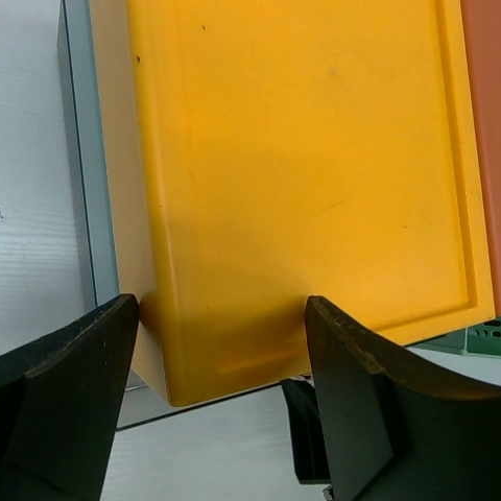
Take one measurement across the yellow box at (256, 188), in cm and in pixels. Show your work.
Physical span ≈ 15.9 cm
Opposite edges: (112, 205), (477, 164)
Span in pixels = sqrt((477 - 112)^2 + (205 - 164)^2) = 367 px
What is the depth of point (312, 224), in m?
0.150
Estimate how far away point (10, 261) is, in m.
0.310
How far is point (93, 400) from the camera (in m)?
0.105
